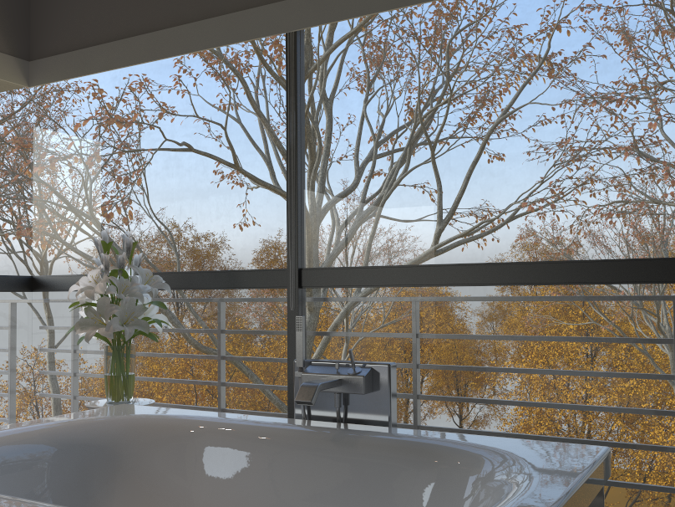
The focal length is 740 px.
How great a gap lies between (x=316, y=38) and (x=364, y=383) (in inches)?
147

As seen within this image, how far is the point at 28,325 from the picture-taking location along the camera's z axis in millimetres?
6772

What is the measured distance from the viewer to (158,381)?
767cm

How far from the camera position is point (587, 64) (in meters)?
4.67

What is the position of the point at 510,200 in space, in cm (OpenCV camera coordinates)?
(108, -33, 466)

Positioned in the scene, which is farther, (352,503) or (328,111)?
(328,111)

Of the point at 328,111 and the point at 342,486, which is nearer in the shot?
the point at 342,486

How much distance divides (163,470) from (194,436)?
0.54 feet

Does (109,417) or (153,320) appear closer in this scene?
(109,417)

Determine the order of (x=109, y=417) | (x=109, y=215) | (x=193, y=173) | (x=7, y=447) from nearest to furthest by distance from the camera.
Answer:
(x=7, y=447) → (x=109, y=417) → (x=193, y=173) → (x=109, y=215)

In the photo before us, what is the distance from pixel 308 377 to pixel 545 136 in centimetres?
274

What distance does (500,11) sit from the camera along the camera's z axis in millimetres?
5095

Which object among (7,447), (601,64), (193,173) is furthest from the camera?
(193,173)

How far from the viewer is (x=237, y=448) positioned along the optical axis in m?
2.59

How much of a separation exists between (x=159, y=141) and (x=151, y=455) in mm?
3994

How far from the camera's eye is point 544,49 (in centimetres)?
478

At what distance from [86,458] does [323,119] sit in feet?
11.1

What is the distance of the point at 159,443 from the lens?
2711mm

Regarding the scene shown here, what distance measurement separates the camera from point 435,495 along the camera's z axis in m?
2.18

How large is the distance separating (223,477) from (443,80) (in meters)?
16.3

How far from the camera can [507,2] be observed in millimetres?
5098

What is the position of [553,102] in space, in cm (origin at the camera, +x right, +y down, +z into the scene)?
(135, -94, 468)

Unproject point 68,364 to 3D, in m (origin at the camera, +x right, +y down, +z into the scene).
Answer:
(-2.34, 0.97, 6.41)
